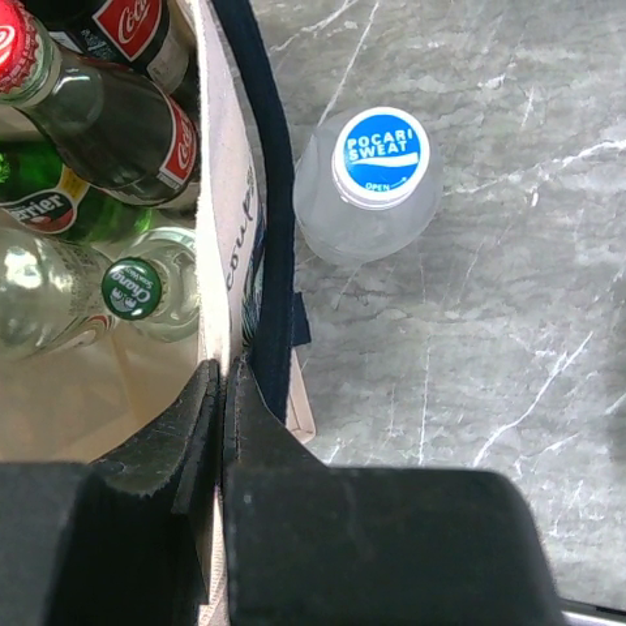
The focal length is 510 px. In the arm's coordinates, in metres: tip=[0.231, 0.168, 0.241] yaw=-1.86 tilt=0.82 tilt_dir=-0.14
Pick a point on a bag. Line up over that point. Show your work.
Bag: at (67, 404)
Where the gripper would land: (291, 315)
Gap right in the picture ~ -0.139 m
Gap up in the picture ~ -0.054 m
Picture right, in the arm's axes = (cos(yaw), sin(yaw)) = (cos(-1.86), sin(-1.86)) = (-0.285, -0.958)
Picture up, in the arm's axes = (-sin(yaw), cos(yaw)) = (0.958, -0.285)
Move = gap right * picture right + gap up * picture up = -0.139 * (-0.285, -0.958) + (-0.054) * (0.958, -0.285) = (-0.012, 0.149) m
New position = tip + move = (0.231, 0.168) + (-0.012, 0.149) = (0.219, 0.317) m
Distance to move = sqrt((-0.012)**2 + 0.149**2) = 0.149 m
Already lined up (within 0.02 m)? 0.149 >= 0.02, so no
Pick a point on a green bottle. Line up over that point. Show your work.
Green bottle: at (20, 170)
Where the gripper would land: (291, 315)
Gap right in the picture ~ -0.118 m
Gap up in the picture ~ 0.081 m
Picture right, in the arm's axes = (cos(yaw), sin(yaw)) = (cos(-1.86), sin(-1.86)) = (-0.285, -0.958)
Picture up, in the arm's axes = (-sin(yaw), cos(yaw)) = (0.958, -0.285)
Move = gap right * picture right + gap up * picture up = -0.118 * (-0.285, -0.958) + 0.081 * (0.958, -0.285) = (0.111, 0.090) m
New position = tip + move = (0.231, 0.168) + (0.111, 0.090) = (0.342, 0.258) m
Distance to move = sqrt(0.111**2 + 0.090**2) = 0.143 m
Already lined up (within 0.02 m)? 0.143 >= 0.02, so no
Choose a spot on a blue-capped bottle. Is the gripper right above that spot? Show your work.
Blue-capped bottle: at (368, 188)
Where the gripper would land: (291, 315)
Gap right in the picture ~ 0.042 m
Gap up in the picture ~ 0.056 m
Picture right, in the arm's axes = (cos(yaw), sin(yaw)) = (cos(-1.86), sin(-1.86)) = (-0.285, -0.958)
Picture up, in the arm's axes = (-sin(yaw), cos(yaw)) = (0.958, -0.285)
Move = gap right * picture right + gap up * picture up = 0.042 * (-0.285, -0.958) + 0.056 * (0.958, -0.285) = (0.042, -0.056) m
New position = tip + move = (0.231, 0.168) + (0.042, -0.056) = (0.273, 0.112) m
Distance to move = sqrt(0.042**2 + (-0.056)**2) = 0.070 m
Lined up (within 0.02 m)? 0.070 >= 0.02, so no
